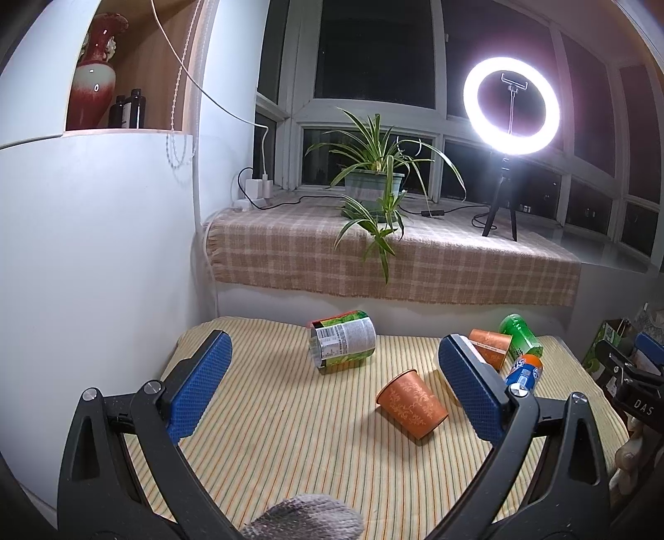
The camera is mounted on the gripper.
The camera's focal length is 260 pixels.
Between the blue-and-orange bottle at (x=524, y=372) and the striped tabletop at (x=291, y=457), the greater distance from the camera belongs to the blue-and-orange bottle.
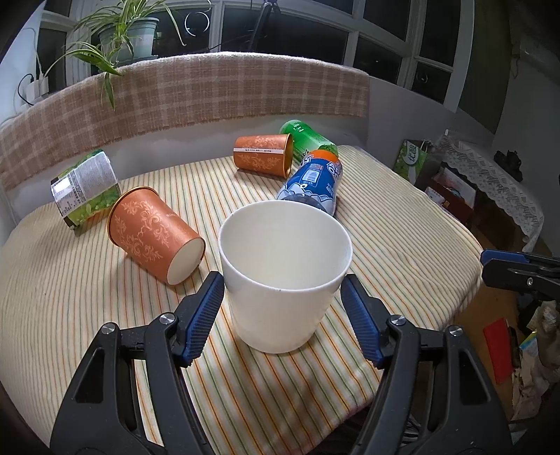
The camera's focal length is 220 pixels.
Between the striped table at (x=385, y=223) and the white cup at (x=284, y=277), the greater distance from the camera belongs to the striped table.
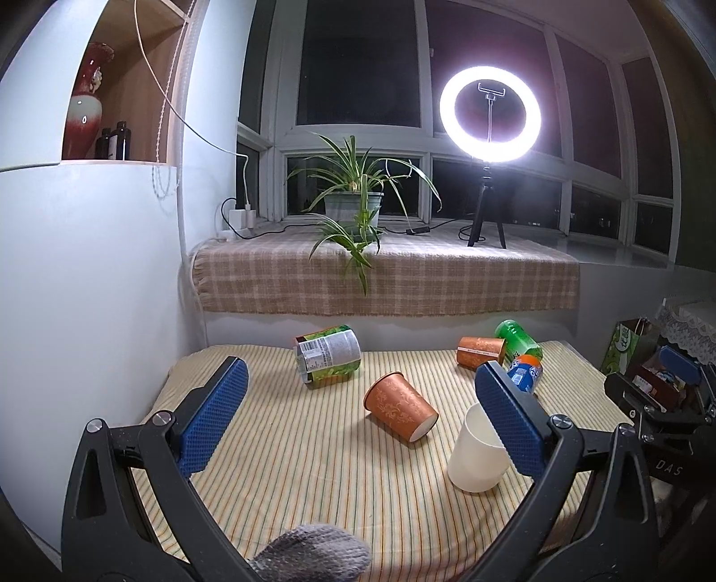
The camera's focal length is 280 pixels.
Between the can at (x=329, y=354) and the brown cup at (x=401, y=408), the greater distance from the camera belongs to the can.
